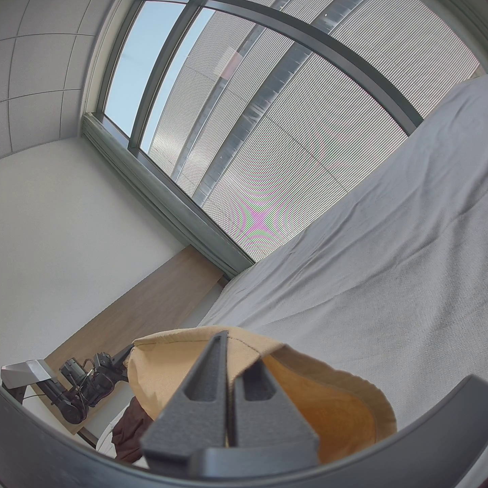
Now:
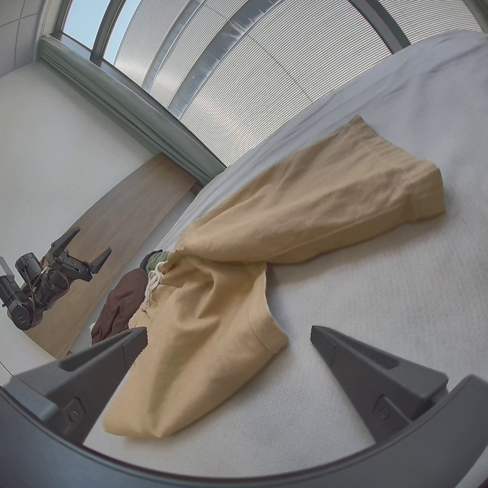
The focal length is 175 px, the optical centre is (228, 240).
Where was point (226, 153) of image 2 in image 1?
[252, 248]
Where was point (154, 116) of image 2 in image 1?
[184, 212]
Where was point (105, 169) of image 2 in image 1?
[137, 259]
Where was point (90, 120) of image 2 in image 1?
[126, 207]
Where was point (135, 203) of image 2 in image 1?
[163, 297]
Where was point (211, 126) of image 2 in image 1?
[237, 223]
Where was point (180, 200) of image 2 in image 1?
[207, 294]
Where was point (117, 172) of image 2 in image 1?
[147, 263]
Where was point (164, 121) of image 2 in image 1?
[193, 218]
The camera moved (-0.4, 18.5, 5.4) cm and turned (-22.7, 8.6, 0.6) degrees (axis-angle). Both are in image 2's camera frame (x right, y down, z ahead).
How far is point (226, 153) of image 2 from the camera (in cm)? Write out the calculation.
Match in image 1: (252, 248)
Lens distortion: too large to triangulate
Estimated depth: about 124.6 cm
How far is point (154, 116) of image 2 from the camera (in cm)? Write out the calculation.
Match in image 1: (184, 212)
Lens distortion: too large to triangulate
Estimated depth: about 104.1 cm
